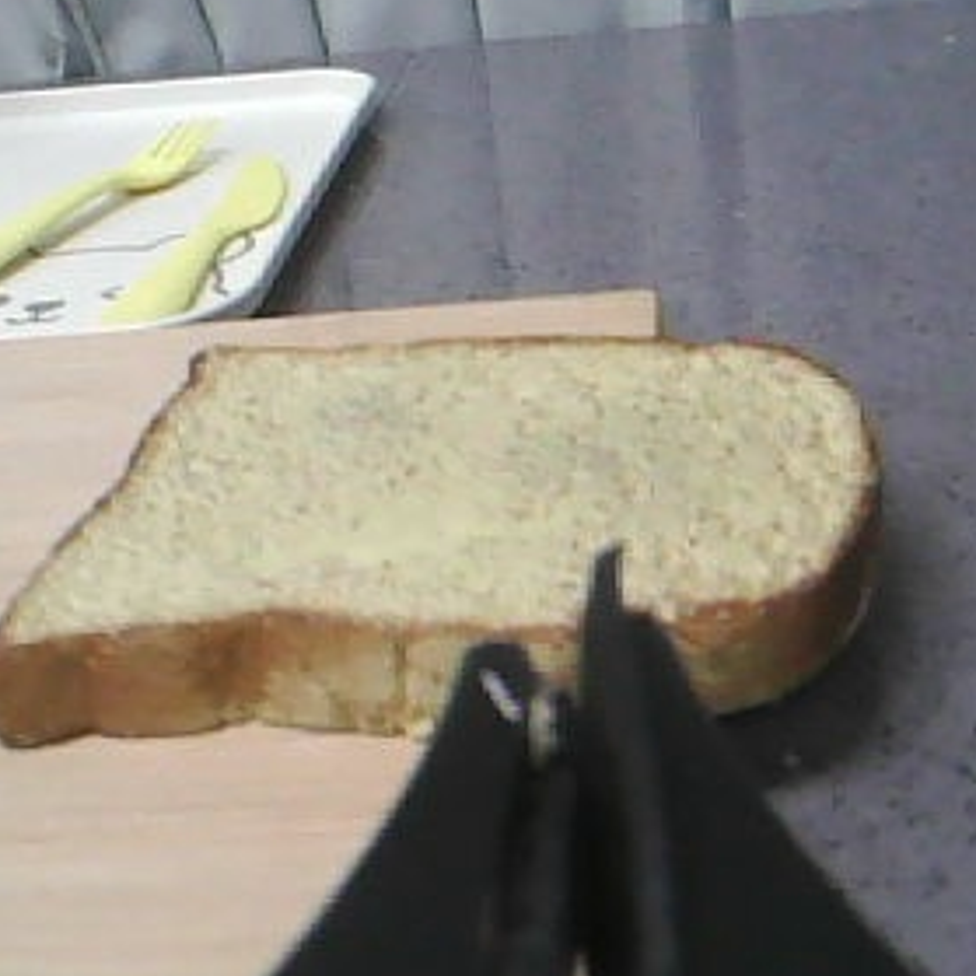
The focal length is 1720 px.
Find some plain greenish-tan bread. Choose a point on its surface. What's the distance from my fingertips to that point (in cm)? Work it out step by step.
Where the fingertips would meet: pixel (582, 768), depth ≈ 11.7 cm
Plain greenish-tan bread: pixel (327, 519), depth ≈ 30.0 cm
Forward = object depth - fingertip depth = 30.0 - 11.7 = 18.3 cm
Right of the fingertips ≈ -4.0 cm
Down from the fingertips ≈ 0.7 cm
Distance = √(forward² + right² + down²) = √(18.3² + (-4.0)² + 0.7²) = 18.7 cm
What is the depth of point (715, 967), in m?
0.074
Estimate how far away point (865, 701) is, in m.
0.291
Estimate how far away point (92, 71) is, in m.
0.801
